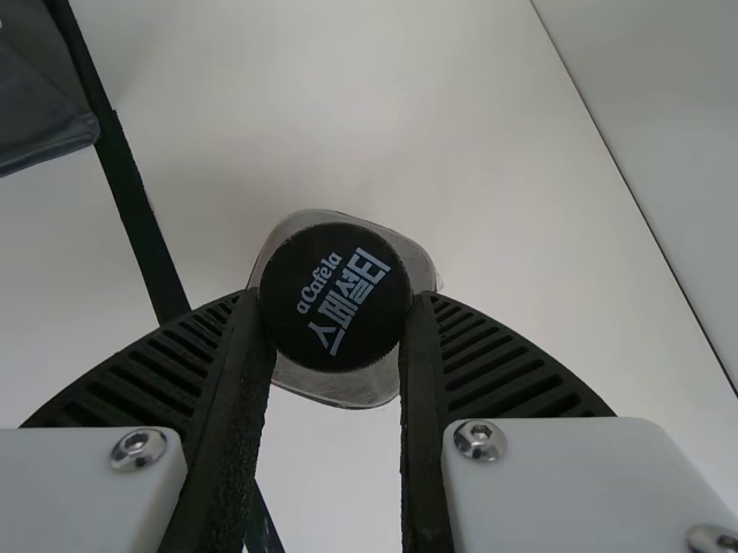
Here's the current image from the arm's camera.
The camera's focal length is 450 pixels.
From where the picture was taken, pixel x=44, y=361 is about 25.7 cm away.
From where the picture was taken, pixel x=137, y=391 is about 8.0 cm away.
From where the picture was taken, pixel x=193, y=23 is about 30.0 cm away.
